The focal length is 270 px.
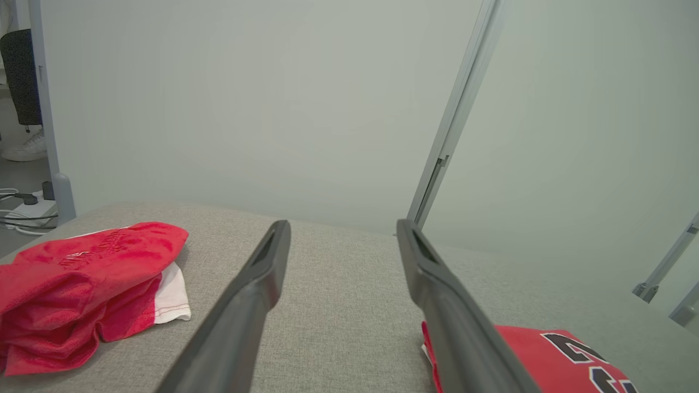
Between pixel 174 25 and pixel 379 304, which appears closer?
pixel 379 304

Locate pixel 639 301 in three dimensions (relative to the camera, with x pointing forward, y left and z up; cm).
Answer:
(51.3, -58.9, -18.7)

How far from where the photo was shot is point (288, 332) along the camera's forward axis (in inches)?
9.83

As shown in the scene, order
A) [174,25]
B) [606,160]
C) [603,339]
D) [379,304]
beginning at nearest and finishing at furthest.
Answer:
[379,304] < [603,339] < [174,25] < [606,160]

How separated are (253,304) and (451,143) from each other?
0.785 m

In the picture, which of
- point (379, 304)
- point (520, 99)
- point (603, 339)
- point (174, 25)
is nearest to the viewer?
point (379, 304)

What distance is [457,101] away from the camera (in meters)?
0.708

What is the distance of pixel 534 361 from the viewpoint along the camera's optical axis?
248 millimetres

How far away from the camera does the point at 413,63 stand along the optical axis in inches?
25.93

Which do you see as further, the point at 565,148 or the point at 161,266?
the point at 565,148

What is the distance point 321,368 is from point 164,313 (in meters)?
0.146

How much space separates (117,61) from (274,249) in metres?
0.804

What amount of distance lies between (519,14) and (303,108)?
0.581 meters

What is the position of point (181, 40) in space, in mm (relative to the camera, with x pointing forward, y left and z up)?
(587, 380, 383)

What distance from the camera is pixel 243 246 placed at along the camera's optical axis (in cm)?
36.0

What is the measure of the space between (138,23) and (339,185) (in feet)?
1.945

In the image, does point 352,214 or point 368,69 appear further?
point 352,214

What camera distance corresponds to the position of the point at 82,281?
17.2 cm

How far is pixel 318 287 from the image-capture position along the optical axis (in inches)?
12.47

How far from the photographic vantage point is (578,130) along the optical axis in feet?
2.490

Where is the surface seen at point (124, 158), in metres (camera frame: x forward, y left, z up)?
(0.681, 0.588, 0.133)

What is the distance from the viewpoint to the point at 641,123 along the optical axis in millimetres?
759

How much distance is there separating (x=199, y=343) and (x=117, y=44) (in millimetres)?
823
